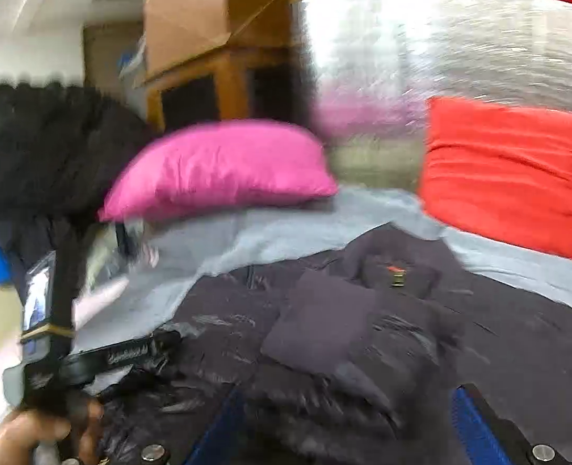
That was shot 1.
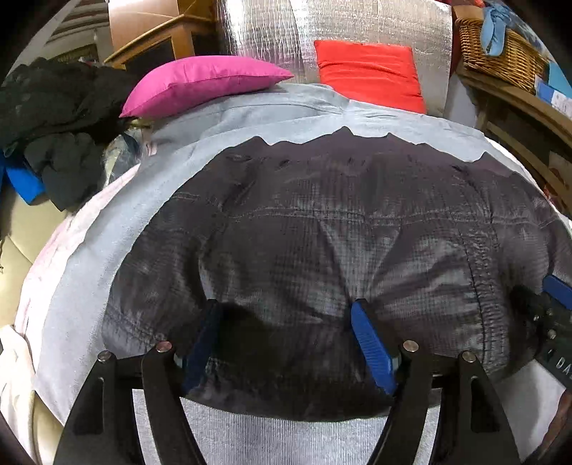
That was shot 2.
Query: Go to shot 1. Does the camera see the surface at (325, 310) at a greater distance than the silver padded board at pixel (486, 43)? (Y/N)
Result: N
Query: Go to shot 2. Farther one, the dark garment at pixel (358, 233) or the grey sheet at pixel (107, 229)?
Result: the grey sheet
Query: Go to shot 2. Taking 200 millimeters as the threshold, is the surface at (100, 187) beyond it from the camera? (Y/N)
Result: Y
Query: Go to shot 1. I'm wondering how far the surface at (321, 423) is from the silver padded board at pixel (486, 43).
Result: It's about 827 millimeters.
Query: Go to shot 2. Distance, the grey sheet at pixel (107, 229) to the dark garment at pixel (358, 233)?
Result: The distance is about 342 millimeters.
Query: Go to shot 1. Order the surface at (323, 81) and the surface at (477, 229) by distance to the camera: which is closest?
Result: The surface at (477, 229) is nearer the lens.
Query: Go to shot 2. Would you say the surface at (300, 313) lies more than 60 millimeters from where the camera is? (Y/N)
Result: Y
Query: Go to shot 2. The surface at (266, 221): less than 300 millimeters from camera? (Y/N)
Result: Y
